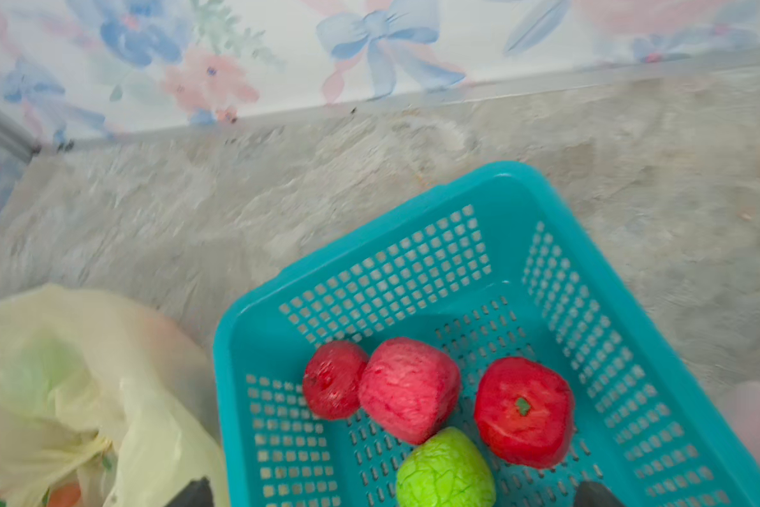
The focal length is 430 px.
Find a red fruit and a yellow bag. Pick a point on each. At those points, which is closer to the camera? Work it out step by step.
Red fruit: at (410, 377), depth ≈ 31.2 cm
Yellow bag: at (70, 446), depth ≈ 40.0 cm
Compare the depths: 31.2 < 40.0
Closer: red fruit
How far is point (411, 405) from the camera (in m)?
0.305
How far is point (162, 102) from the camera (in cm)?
59.8
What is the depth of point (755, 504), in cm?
19.0
